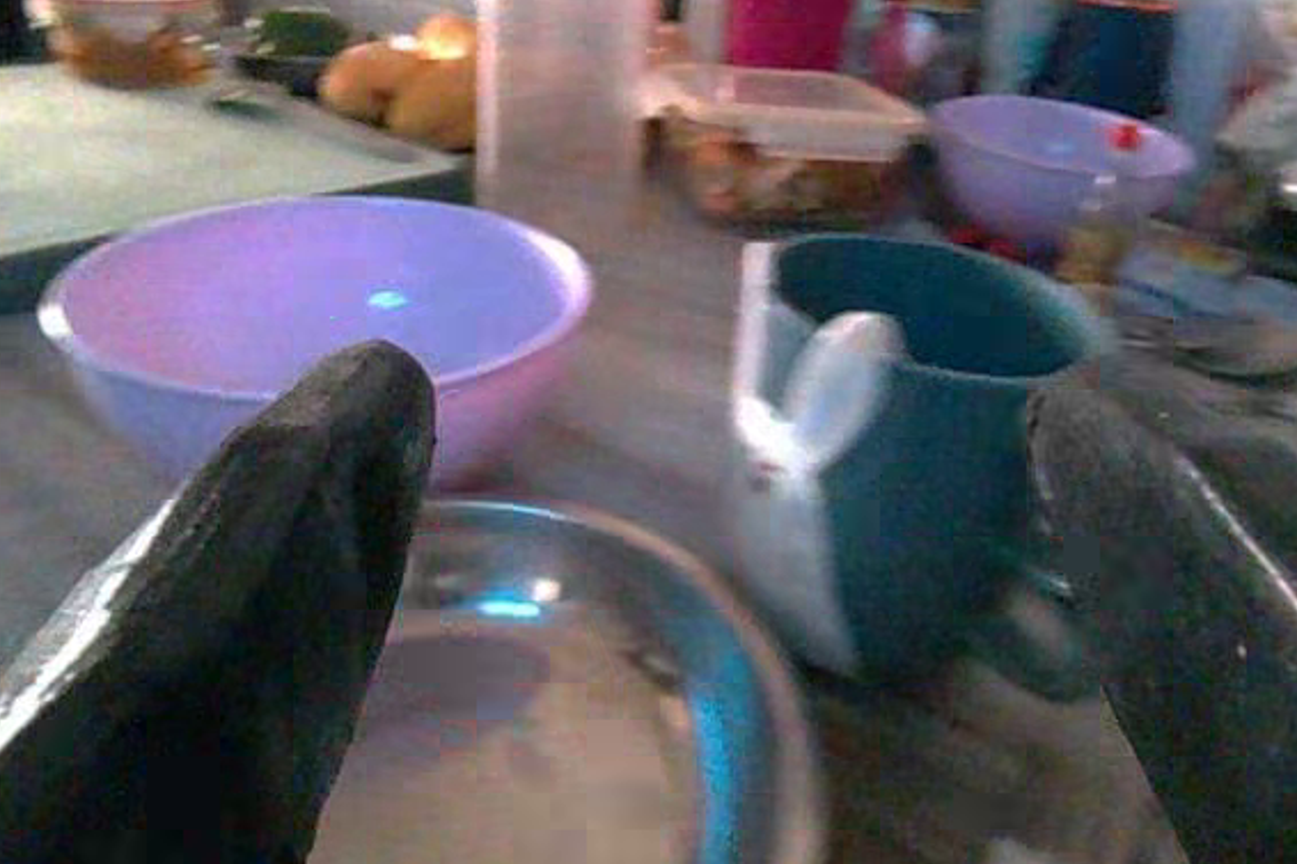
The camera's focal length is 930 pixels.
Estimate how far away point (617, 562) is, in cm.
20.1
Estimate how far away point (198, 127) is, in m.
0.541
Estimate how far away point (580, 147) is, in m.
0.429
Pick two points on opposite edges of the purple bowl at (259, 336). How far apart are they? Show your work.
Actual size ~ 11.8 cm
Edges: (41, 329), (563, 348)
Size in pixels = sqrt((563 - 41)**2 + (348 - 329)**2) = 522 px
